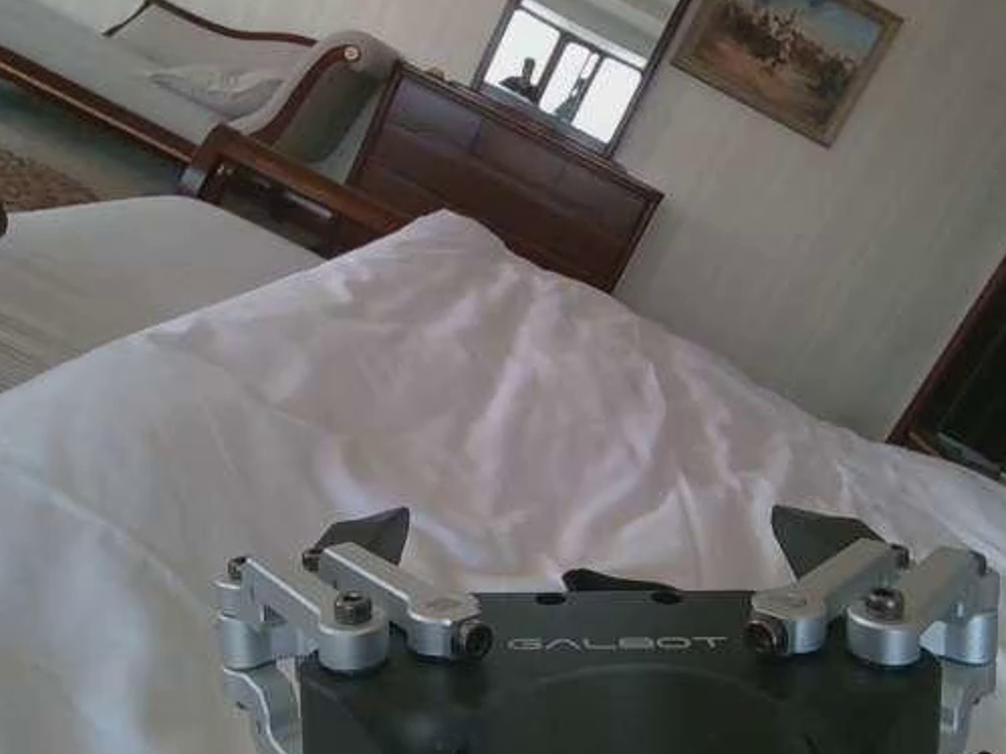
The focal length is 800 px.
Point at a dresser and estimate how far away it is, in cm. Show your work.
Pixel: (440, 148)
Edges: (374, 121), (634, 246)
Size in pixels = sqrt((634 - 374)^2 + (246 - 121)^2) = 288 px
Actual size ≈ 110.7 cm
Distance from the camera = focal length * actual size / size in pixels = 800 * 110.7 / 288 = 307.5 cm
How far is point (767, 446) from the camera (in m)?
1.177
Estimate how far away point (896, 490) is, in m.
1.411
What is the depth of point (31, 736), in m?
0.253
